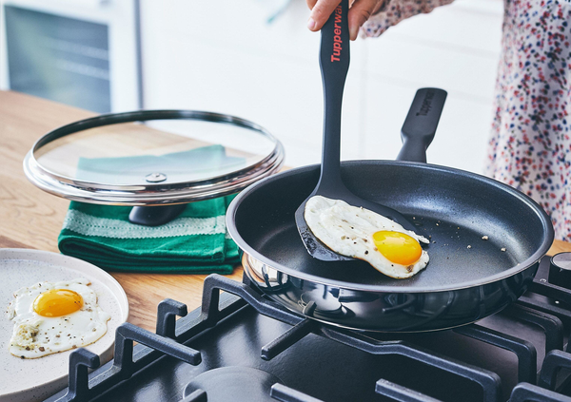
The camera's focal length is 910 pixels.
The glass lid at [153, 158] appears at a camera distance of 1021 mm.
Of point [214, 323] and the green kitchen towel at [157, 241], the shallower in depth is point [214, 323].
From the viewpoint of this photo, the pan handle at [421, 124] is 897 mm away.
